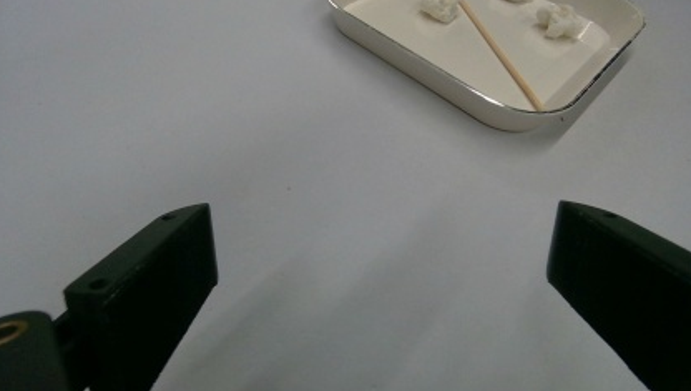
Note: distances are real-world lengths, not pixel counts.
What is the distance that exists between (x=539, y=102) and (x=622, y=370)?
0.124 metres

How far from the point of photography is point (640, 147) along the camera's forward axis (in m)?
0.177

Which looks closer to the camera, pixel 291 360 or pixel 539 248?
pixel 291 360

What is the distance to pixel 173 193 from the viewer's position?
0.144 m

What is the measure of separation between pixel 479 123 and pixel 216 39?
15.0cm

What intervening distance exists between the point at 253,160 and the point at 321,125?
0.036m

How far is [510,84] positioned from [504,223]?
8.9 centimetres

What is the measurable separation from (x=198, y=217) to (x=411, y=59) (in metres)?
0.137

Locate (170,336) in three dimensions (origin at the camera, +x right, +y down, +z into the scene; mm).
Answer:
(-36, 29, 73)

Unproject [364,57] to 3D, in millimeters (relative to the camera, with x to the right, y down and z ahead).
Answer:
(11, -77, 201)

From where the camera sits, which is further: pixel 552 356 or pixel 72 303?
pixel 552 356

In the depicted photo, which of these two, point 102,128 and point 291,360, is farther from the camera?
point 102,128

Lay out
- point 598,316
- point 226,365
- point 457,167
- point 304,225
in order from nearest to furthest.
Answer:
point 598,316, point 226,365, point 304,225, point 457,167

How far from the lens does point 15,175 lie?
144 mm

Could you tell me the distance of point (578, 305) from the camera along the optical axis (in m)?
0.082

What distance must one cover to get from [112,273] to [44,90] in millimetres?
165

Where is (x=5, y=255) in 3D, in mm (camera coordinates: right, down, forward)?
(-119, 21, 125)

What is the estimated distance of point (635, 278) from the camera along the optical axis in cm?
6.8

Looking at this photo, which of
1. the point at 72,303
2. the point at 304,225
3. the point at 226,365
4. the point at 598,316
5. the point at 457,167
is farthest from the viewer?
the point at 457,167

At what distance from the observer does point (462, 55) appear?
20.5 centimetres

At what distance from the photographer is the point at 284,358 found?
0.114m

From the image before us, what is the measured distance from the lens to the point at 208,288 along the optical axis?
0.089m

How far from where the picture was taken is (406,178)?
15.6 centimetres
